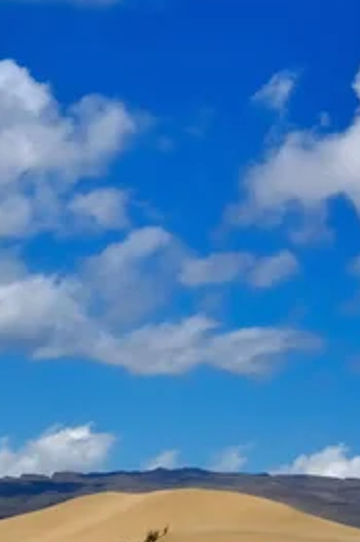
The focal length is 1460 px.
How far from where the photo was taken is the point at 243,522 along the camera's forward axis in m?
46.3

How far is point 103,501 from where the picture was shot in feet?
170

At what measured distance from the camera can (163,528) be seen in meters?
43.9

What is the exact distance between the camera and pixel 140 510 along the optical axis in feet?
156

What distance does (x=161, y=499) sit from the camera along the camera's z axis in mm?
48255

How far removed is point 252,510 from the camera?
158 feet

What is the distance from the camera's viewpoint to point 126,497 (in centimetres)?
5145

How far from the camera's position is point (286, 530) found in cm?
4479
